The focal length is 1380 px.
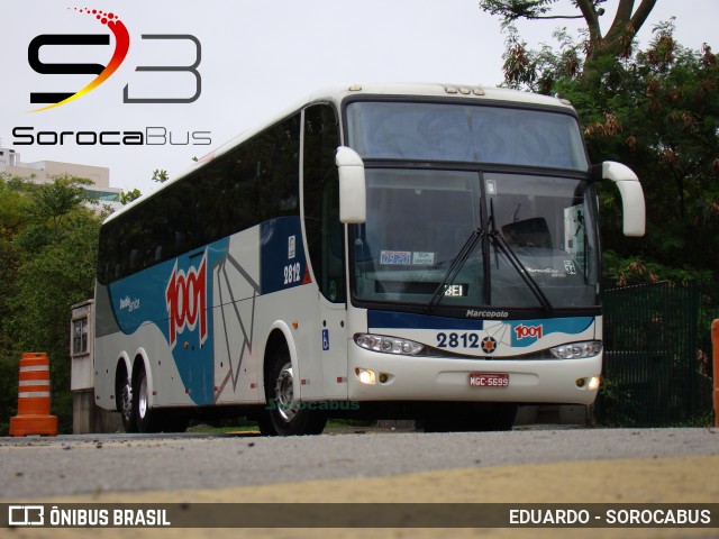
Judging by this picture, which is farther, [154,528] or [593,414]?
[593,414]

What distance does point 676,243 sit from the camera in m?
26.0

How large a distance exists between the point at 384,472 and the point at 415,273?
19.9 feet

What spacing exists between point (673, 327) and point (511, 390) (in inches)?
223

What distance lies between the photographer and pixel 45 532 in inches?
222

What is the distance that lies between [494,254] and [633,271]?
1099 centimetres

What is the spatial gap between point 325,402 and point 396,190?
7.43 ft

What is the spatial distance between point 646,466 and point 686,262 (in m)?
19.9

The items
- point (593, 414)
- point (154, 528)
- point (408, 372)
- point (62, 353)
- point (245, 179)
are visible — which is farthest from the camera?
point (62, 353)

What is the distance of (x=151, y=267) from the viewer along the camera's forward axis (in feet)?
69.9

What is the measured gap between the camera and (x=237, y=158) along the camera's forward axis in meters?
17.1

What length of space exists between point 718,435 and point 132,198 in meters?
49.5

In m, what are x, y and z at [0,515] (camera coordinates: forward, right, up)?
(6.11, -1.59, -1.09)

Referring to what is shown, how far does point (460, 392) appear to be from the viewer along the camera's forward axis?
1335cm

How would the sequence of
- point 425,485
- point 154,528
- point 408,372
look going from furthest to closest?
1. point 408,372
2. point 425,485
3. point 154,528

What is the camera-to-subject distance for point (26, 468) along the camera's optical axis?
8.08 meters

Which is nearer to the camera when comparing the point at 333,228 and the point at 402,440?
the point at 402,440

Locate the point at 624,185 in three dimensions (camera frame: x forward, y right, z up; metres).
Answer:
(14.31, 2.75, 0.87)

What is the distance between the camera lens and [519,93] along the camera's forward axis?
49.0 ft

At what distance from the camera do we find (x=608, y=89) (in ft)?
92.9

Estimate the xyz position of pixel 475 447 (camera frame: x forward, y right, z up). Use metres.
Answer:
(9.17, 0.77, -1.18)

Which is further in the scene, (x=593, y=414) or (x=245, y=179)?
(x=593, y=414)

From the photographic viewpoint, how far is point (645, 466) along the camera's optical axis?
7.68 metres
